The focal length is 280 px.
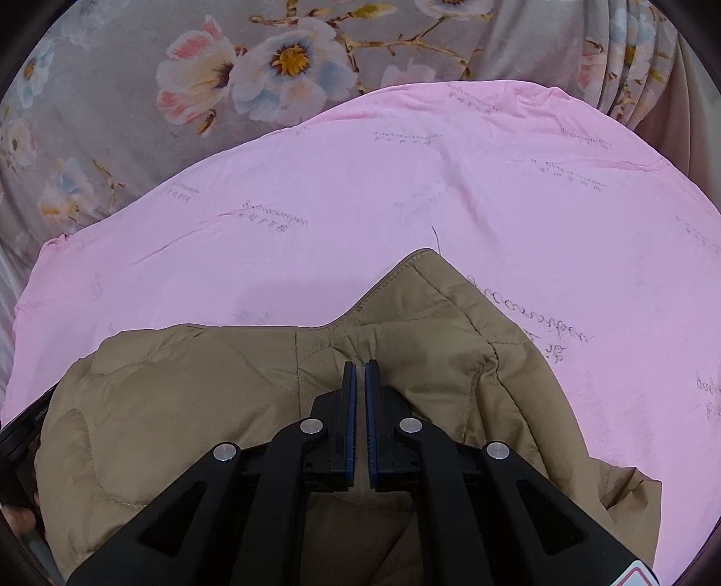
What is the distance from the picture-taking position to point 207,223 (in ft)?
0.952

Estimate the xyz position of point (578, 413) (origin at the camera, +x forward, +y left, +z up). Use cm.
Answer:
(9.9, -10.6, -5.3)

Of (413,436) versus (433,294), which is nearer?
(413,436)

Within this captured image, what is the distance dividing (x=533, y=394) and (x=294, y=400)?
11.0 centimetres

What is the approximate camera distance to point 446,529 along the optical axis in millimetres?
42

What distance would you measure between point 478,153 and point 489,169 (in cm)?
4.2

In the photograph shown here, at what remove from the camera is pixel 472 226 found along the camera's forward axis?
195 millimetres

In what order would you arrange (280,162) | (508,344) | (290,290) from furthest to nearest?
(280,162)
(290,290)
(508,344)

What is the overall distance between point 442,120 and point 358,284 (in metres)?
0.338

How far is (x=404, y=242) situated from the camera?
0.660 ft

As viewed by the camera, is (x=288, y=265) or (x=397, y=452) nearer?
(x=397, y=452)

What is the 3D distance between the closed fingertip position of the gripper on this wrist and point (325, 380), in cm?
2.1

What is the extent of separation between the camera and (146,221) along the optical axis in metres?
0.350

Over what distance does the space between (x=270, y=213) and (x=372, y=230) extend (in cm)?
12.1

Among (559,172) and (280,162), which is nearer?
(559,172)

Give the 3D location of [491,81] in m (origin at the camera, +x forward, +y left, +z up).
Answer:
(0.358, -0.244, 0.418)

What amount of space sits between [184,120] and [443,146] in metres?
0.465

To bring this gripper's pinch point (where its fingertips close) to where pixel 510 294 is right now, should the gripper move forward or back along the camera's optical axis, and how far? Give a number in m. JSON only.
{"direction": "forward", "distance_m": 0.022}

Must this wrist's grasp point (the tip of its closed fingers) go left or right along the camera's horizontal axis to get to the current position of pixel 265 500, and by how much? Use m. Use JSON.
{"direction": "left", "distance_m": 0.023}

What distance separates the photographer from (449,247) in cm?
18.6

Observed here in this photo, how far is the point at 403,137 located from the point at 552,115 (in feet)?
1.022

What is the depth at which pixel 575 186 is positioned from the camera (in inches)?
8.38

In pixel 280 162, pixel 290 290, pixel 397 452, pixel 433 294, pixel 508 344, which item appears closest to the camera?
pixel 397 452

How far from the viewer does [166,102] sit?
0.312m

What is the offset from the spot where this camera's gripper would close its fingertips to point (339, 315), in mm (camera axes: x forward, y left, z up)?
(45, 15, 29)

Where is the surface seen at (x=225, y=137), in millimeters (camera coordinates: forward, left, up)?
(426, 265, 323)

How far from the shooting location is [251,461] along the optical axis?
0.067m
